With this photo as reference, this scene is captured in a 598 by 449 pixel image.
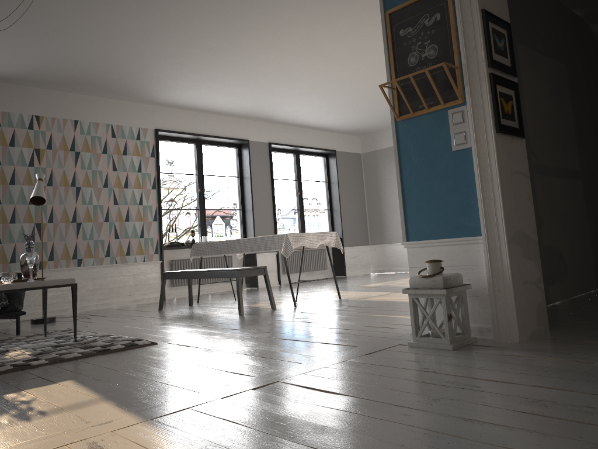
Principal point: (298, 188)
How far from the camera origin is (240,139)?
9.11 metres

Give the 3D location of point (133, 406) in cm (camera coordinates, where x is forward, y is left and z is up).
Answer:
(215, 69, -90)

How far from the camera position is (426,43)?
3.33m

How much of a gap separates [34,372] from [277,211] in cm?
4779

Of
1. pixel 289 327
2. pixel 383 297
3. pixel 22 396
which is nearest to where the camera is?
pixel 22 396

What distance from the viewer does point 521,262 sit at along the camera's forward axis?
298cm

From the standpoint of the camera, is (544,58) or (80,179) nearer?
(544,58)

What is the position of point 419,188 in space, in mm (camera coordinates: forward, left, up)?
(3349, -782, 4)

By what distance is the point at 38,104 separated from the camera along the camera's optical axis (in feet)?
22.6

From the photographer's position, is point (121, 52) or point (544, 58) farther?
point (121, 52)

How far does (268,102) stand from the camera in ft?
27.3

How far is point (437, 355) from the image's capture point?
8.76ft

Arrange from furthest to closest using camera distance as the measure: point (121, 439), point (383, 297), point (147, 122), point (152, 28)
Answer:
point (147, 122) > point (383, 297) > point (152, 28) > point (121, 439)

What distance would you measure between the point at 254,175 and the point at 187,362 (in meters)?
6.42

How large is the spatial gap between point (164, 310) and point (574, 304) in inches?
172

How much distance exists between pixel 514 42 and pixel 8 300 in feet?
17.0

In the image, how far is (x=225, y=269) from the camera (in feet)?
17.6

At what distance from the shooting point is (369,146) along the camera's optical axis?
11.3 meters

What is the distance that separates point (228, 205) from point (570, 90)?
42.6 metres

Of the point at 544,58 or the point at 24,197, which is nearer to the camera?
the point at 544,58

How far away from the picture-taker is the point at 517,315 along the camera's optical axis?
112 inches

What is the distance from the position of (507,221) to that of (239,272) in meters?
2.99

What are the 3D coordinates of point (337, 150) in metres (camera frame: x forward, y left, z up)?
(10.92, -0.81, 0.81)
